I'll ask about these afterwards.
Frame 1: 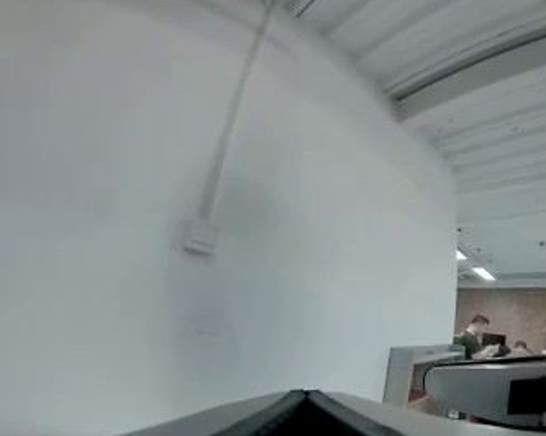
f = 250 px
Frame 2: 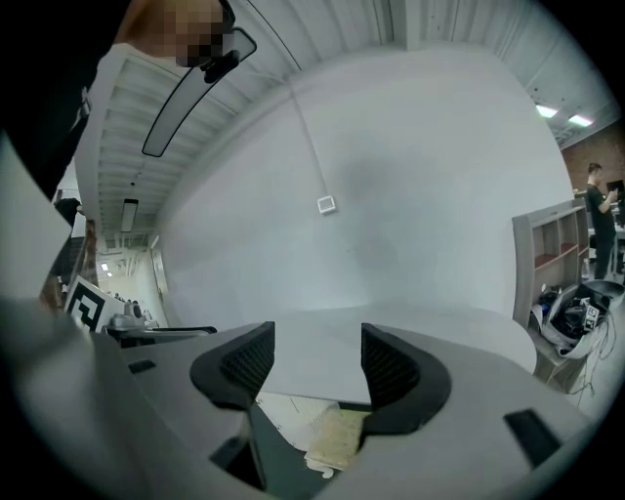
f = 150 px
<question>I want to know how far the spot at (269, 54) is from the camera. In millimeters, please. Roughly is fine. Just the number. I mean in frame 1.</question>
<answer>1006</answer>
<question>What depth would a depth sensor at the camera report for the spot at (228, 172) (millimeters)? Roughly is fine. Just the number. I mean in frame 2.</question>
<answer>1117</answer>
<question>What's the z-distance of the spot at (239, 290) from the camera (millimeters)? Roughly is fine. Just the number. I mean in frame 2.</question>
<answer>1183</answer>
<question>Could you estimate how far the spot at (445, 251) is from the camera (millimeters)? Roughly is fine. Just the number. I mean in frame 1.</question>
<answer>1557</answer>
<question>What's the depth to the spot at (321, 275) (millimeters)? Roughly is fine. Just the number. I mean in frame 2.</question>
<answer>857</answer>
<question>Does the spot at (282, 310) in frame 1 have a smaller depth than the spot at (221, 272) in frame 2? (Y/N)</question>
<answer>Y.</answer>
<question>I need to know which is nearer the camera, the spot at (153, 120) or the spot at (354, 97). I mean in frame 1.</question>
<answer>spot at (153, 120)</answer>
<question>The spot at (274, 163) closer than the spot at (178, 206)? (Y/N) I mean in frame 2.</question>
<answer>Y.</answer>
